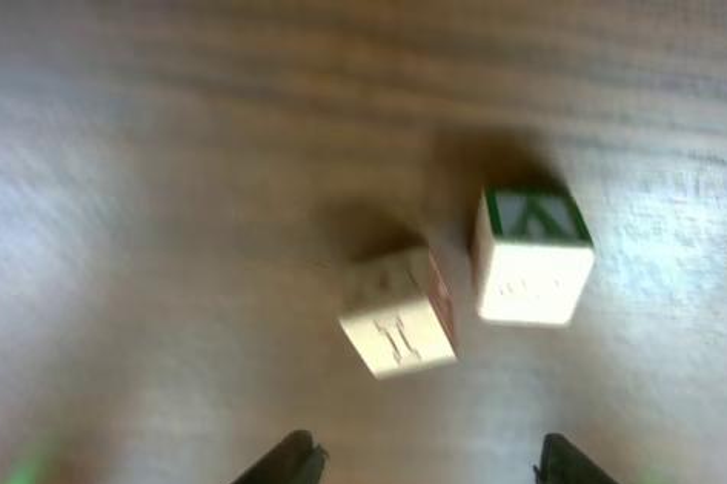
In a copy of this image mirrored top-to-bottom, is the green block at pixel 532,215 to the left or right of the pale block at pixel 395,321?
Right
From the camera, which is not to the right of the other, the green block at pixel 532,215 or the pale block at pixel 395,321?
The pale block
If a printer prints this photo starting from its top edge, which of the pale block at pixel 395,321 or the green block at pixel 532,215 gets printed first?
The green block
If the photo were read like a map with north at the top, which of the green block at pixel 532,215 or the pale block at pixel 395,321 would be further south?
The pale block
